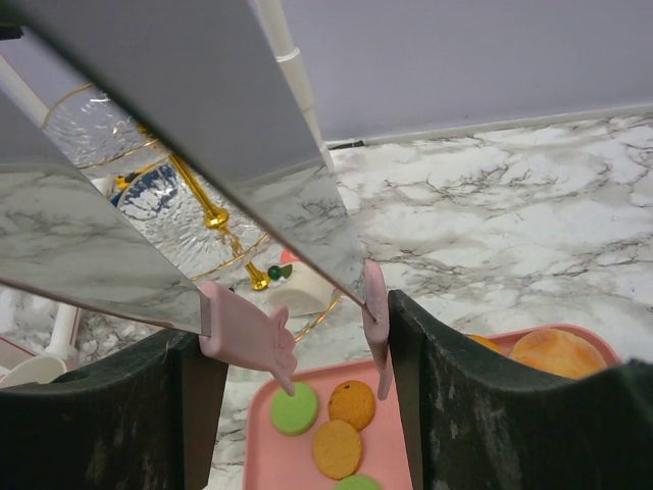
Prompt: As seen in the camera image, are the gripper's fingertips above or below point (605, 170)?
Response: Below

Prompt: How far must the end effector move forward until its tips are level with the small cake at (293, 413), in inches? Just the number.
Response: 1.3

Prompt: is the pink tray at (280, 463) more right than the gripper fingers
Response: No

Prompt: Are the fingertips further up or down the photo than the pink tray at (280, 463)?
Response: Up

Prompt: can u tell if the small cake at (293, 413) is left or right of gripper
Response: left

